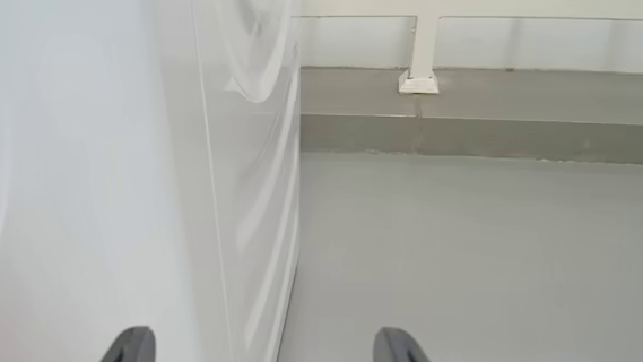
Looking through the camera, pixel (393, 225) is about 84.1 cm away.
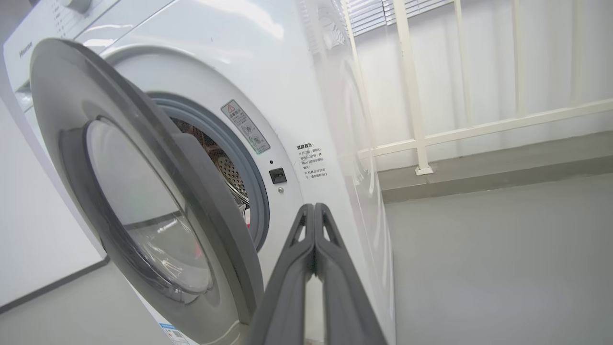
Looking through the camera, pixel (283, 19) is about 25.2 cm away.
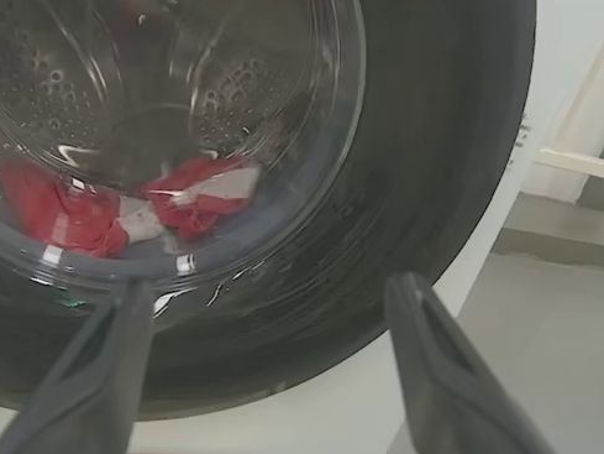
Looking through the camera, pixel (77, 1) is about 38.9 cm away.
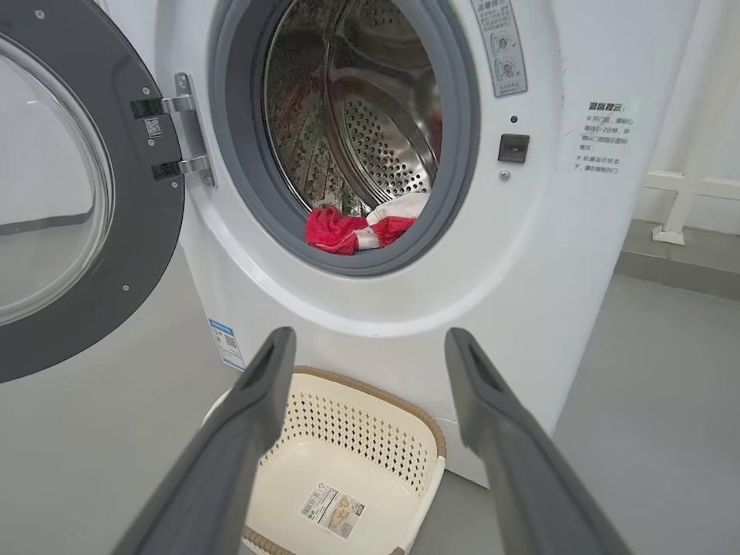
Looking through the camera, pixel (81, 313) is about 44.8 cm away.
